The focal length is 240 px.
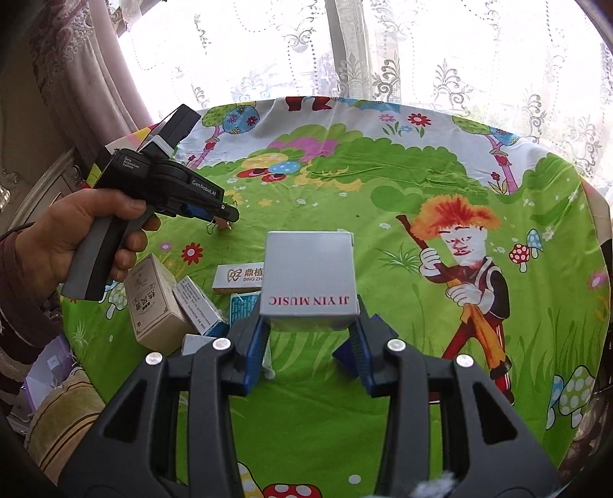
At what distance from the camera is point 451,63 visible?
0.966 feet

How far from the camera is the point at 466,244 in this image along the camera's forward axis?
0.760 feet

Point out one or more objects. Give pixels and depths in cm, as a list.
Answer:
- clips [222,225]: 30.3 cm

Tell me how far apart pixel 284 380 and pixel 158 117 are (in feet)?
2.657

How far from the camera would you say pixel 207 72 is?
480 mm

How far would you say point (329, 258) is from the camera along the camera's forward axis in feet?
0.331

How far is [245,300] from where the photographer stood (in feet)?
0.657

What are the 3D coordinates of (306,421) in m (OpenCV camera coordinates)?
(-0.003, 0.148, 0.148)

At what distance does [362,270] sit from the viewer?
9.26 inches

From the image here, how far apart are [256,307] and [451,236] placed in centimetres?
24.0

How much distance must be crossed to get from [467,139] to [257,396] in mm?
476

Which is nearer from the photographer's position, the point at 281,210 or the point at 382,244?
the point at 382,244

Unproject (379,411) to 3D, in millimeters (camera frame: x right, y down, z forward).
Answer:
(55, 139, 144)

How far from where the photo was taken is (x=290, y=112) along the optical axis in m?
0.451

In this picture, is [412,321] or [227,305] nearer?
[412,321]

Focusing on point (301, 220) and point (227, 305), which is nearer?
point (227, 305)

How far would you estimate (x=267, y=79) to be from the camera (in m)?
0.499

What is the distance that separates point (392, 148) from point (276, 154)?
0.684 feet
